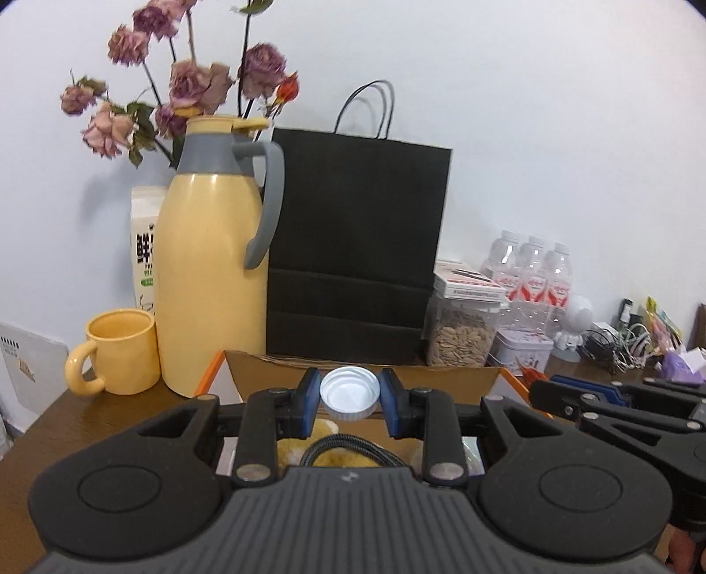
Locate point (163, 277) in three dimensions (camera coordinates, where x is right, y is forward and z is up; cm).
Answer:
(-19.9, 30.7, 1.8)

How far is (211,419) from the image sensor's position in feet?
0.277

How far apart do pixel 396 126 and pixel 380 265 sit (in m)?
0.248

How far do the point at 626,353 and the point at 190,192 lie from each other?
2.839 ft

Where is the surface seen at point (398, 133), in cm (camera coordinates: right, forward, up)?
(7.9, 50.5, 27.2)

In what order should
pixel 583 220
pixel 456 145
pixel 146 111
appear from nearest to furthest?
pixel 146 111, pixel 456 145, pixel 583 220

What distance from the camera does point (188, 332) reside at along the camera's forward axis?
317 mm

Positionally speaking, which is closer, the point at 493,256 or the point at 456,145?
the point at 456,145

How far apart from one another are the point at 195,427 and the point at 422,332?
0.470 metres

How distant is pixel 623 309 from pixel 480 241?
440 millimetres

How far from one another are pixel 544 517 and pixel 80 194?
80.8 cm

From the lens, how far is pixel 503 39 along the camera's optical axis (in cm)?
43.9

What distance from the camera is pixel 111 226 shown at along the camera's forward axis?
528mm

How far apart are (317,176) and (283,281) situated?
0.506 feet

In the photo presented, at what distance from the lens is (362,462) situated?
0.725 feet

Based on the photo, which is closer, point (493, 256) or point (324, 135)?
point (324, 135)

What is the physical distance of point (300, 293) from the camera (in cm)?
46.6

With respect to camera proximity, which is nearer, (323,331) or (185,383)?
(185,383)

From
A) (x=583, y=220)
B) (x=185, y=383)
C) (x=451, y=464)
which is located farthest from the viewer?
(x=583, y=220)

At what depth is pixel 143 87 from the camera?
448mm

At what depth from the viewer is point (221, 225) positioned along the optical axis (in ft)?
0.985

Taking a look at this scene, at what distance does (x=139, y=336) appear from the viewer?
12.36 inches

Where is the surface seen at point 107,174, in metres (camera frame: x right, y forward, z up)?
(-0.492, 0.497, 0.242)
